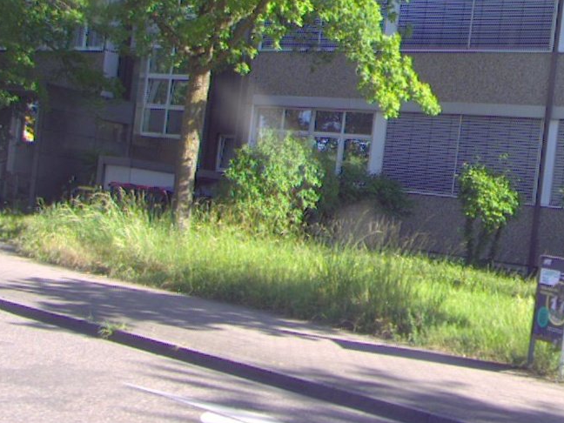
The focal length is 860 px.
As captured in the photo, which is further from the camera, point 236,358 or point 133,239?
point 133,239

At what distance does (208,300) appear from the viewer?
12889mm

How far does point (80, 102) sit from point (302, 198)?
505 inches

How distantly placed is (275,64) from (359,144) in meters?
4.21

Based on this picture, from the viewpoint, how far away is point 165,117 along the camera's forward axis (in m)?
30.4

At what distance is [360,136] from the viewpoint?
29564mm

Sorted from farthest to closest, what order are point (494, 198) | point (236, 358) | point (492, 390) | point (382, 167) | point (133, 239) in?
1. point (382, 167)
2. point (494, 198)
3. point (133, 239)
4. point (236, 358)
5. point (492, 390)

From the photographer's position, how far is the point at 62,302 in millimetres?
11434

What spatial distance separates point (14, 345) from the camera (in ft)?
28.9

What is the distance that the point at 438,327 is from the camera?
10.6 metres

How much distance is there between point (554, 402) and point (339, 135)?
22.9 metres

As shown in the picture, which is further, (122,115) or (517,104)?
(122,115)

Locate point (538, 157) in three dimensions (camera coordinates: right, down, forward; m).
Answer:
(6.46, -1.33, 21.02)

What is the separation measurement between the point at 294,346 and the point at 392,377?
1565 mm

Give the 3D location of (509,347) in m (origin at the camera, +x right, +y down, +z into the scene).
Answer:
(2.69, 1.56, 9.87)

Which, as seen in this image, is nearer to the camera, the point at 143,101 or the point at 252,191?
the point at 252,191

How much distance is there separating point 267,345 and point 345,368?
126 centimetres

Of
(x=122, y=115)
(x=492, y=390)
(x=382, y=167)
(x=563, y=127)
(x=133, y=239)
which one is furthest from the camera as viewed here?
(x=122, y=115)

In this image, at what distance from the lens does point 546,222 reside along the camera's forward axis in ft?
67.8

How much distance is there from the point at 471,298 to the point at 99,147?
19107 mm

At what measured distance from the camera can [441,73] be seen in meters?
23.0

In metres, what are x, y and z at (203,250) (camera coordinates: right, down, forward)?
(-1.17, 0.59, 14.12)

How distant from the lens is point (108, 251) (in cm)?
1563
